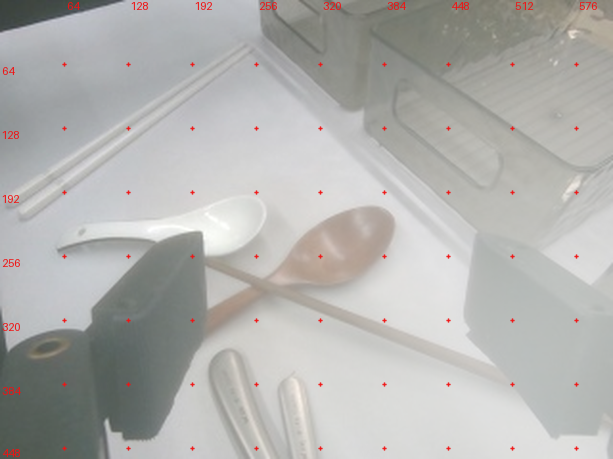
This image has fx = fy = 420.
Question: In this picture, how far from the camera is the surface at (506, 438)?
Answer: 18.7 cm

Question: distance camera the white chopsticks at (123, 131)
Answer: 32.3 cm

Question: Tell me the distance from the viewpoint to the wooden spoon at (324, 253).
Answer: 22.9 cm

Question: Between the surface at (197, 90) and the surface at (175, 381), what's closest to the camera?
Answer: the surface at (175, 381)

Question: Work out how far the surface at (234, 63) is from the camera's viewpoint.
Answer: 37.3 cm

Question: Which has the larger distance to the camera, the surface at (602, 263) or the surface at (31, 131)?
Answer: the surface at (31, 131)

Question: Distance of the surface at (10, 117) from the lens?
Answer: 33.6 cm

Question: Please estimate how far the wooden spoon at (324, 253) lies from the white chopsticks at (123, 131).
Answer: 20.1 cm

